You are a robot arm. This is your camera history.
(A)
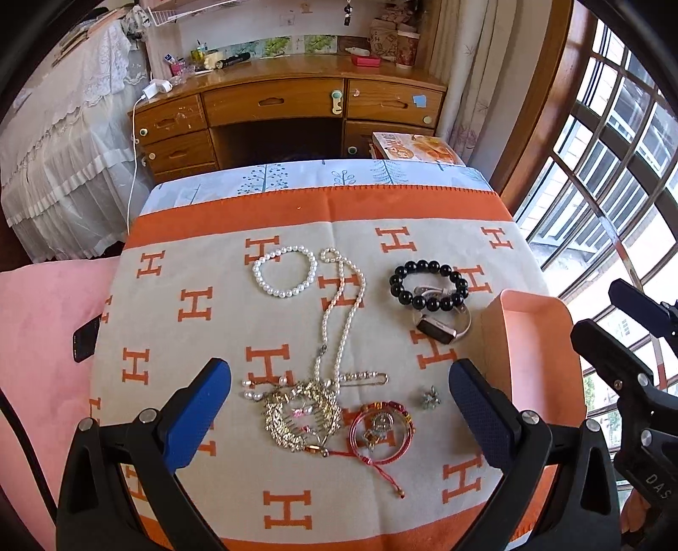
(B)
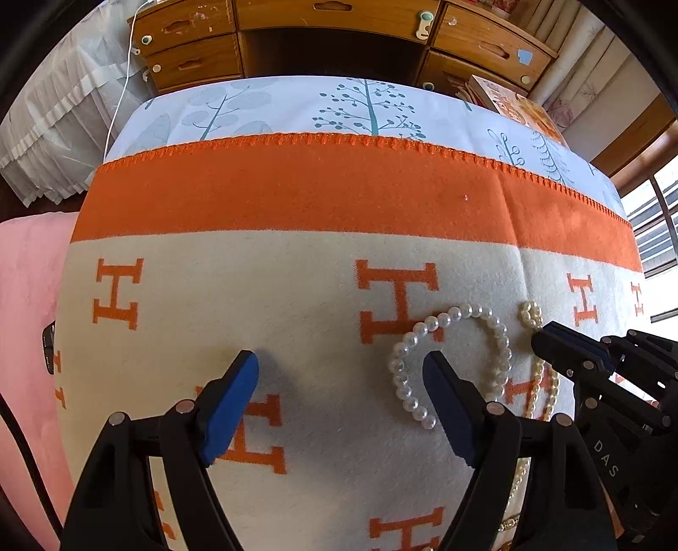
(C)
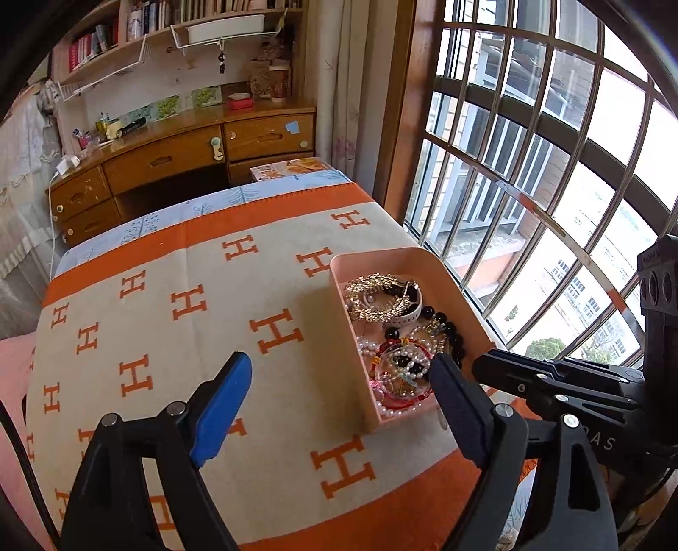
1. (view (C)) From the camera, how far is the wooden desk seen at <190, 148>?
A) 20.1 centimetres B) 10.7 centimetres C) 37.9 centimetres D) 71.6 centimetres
D)
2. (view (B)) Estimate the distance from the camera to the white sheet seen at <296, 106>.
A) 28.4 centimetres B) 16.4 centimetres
B)
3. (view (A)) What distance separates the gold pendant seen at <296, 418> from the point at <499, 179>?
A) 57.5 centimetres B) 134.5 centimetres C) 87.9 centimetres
C)
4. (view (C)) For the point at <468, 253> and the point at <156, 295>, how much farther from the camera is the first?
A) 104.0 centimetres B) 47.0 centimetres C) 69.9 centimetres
B)
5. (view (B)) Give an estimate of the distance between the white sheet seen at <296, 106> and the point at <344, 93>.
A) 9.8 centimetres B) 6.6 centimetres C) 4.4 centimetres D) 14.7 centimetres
C)
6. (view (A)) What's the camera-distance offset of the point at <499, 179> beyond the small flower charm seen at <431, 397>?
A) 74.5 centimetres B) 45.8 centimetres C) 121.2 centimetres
B)
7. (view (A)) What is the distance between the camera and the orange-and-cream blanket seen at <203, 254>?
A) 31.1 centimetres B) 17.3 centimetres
A)
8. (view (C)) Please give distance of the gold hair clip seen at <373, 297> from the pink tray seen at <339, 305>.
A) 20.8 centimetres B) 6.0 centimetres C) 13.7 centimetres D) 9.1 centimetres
B)
